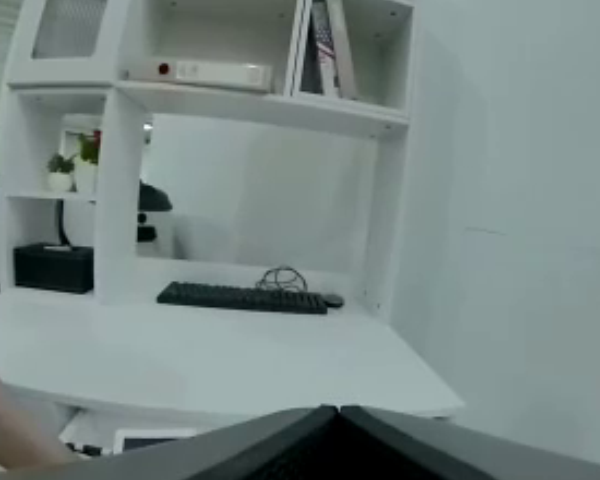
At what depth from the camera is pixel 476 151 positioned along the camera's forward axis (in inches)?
33.17

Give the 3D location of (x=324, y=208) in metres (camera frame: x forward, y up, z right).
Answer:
(1.154, 0.111, 0.083)

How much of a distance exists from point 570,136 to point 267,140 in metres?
1.05

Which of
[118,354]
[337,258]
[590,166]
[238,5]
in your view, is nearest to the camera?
[118,354]

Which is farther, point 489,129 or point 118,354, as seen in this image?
point 489,129

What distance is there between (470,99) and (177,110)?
822 mm

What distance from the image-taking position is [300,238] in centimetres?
121.8

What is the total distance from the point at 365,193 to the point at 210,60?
61.8 cm

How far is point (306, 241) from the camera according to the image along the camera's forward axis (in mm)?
1204

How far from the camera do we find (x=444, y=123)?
2.957ft

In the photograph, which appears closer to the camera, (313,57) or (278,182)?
(313,57)

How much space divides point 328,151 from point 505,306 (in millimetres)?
762

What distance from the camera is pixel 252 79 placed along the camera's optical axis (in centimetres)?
67.1

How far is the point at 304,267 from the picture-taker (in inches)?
47.70

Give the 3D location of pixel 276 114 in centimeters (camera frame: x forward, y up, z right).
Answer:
(79.4, 31.1, -6.4)

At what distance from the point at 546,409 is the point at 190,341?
3.081 ft

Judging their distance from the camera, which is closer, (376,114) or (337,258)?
(376,114)

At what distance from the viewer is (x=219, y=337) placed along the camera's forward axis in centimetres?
66.1

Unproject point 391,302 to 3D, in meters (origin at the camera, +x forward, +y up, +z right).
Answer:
(0.788, -0.156, 0.225)

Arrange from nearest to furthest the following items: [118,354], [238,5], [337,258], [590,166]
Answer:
[118,354], [590,166], [238,5], [337,258]

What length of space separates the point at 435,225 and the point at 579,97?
0.55 m

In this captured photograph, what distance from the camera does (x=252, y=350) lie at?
62.4cm

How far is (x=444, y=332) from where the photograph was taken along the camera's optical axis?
0.92 m
